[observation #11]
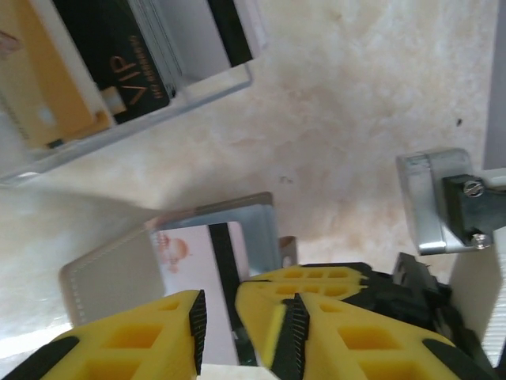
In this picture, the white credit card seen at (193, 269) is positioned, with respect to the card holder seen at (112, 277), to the right.
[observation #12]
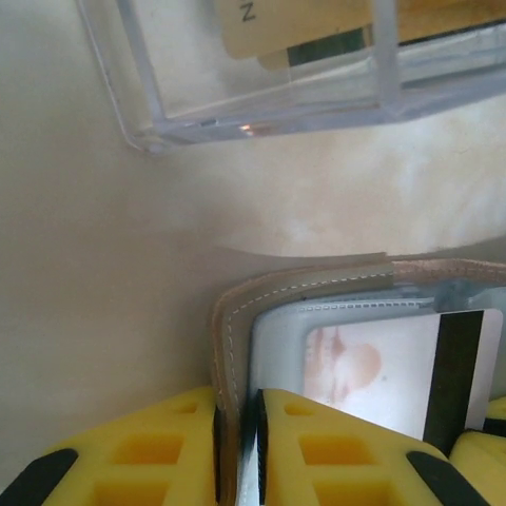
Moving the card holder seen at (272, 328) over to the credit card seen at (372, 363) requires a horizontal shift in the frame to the right.
